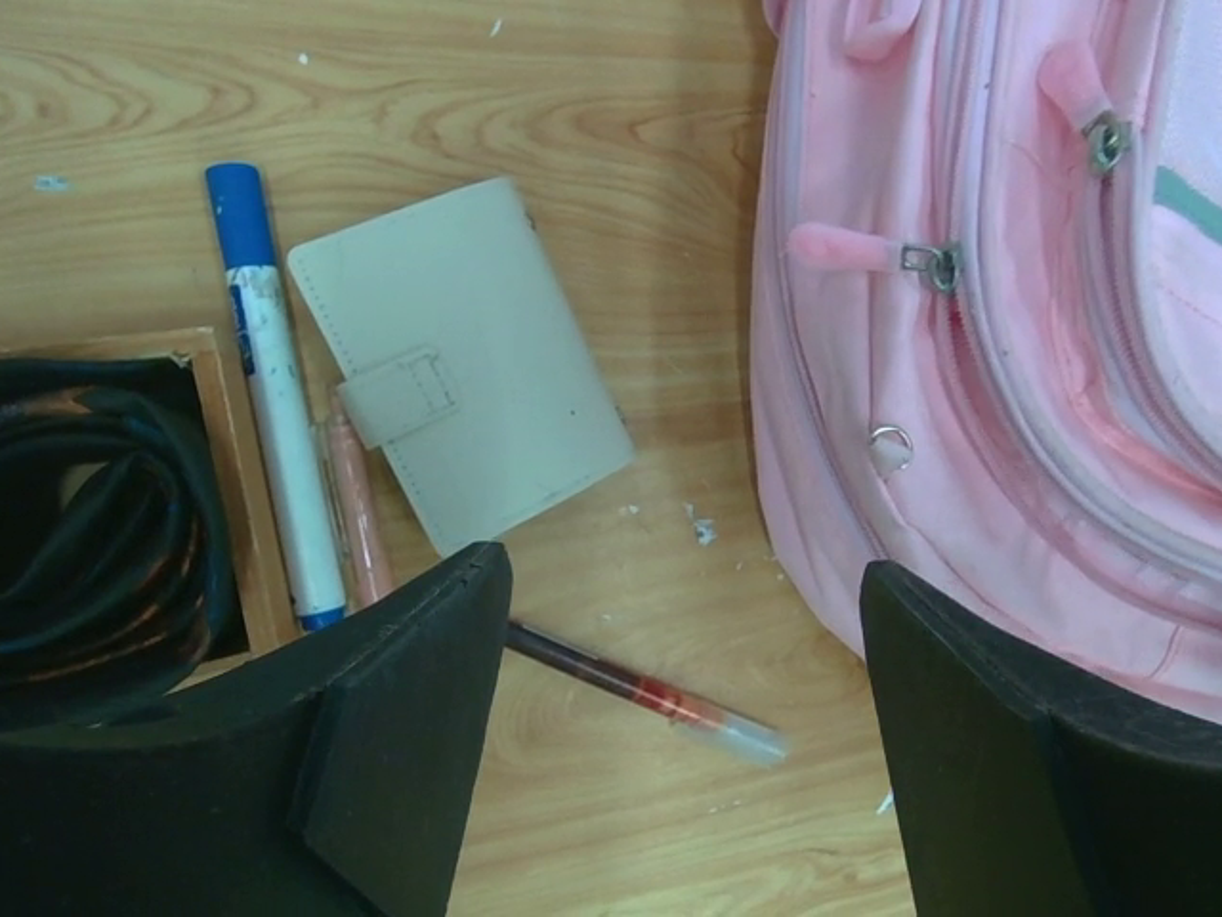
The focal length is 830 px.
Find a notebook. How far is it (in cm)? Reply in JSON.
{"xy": [457, 365], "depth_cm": 26.0}
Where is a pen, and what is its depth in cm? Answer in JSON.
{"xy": [659, 698], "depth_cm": 29.7}
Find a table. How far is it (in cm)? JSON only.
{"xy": [86, 98], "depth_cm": 24.3}
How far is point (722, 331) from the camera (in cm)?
31.3
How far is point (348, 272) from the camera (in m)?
0.247
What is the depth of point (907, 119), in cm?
21.7
